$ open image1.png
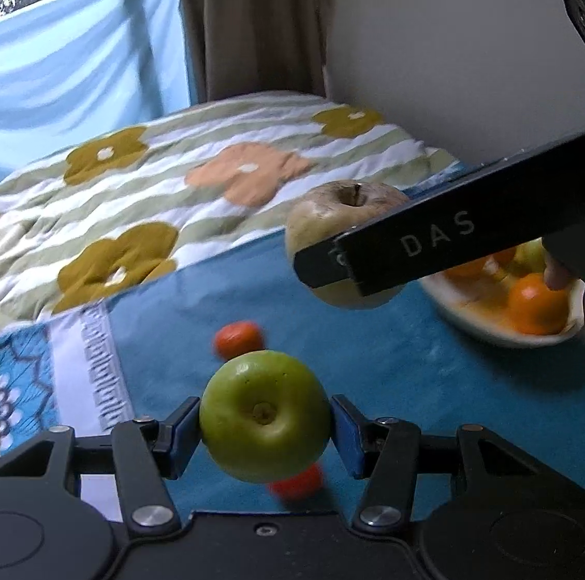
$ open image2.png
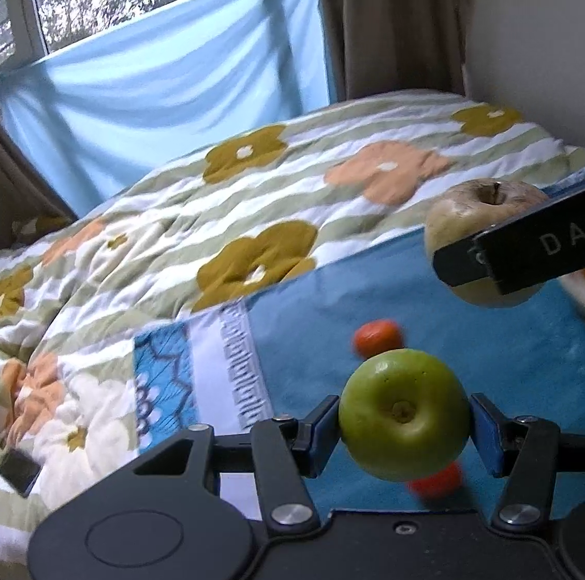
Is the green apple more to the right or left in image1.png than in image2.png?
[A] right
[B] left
B
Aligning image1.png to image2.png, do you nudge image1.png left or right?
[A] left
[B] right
B
